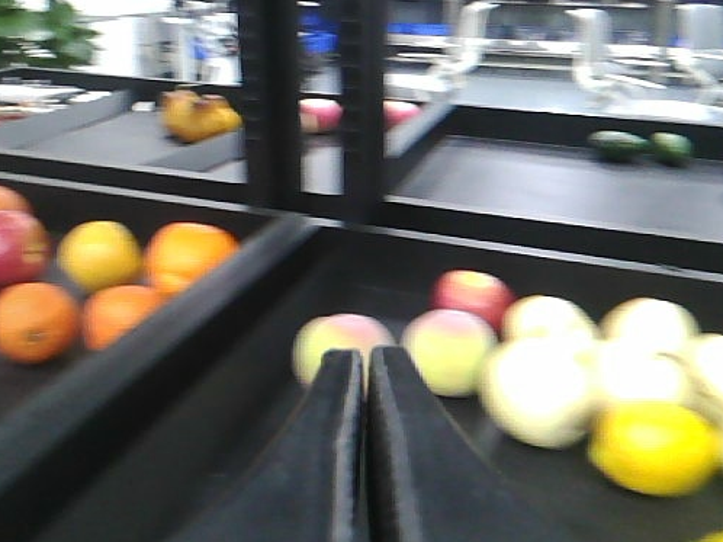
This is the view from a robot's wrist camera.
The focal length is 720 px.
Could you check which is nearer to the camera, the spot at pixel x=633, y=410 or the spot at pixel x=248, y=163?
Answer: spot at pixel x=633, y=410
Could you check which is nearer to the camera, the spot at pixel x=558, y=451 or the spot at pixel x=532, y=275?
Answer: spot at pixel x=558, y=451
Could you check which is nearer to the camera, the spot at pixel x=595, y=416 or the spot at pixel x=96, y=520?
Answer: spot at pixel x=96, y=520
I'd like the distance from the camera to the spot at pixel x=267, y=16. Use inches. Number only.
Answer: 32.8
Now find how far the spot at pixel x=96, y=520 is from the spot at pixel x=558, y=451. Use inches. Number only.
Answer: 13.7
